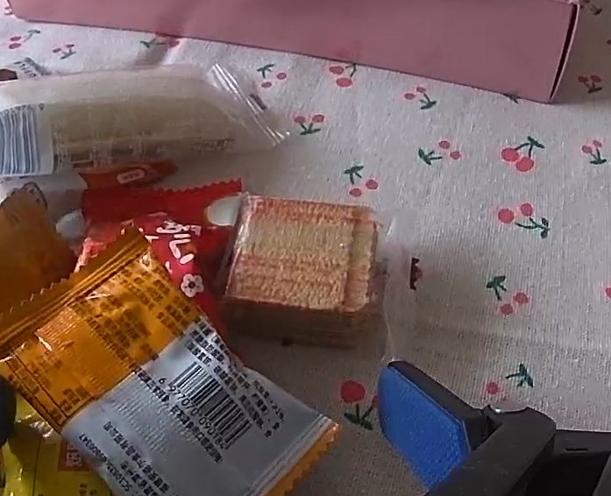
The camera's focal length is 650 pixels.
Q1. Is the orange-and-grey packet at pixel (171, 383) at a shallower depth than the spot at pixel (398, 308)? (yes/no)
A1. yes

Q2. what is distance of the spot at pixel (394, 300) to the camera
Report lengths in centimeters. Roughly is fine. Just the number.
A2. 18

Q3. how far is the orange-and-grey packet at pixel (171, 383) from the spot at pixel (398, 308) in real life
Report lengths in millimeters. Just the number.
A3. 71

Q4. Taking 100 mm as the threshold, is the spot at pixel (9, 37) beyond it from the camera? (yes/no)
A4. yes

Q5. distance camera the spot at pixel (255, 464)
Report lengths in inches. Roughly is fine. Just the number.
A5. 5

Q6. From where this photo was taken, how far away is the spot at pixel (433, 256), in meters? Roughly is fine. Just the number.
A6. 0.19

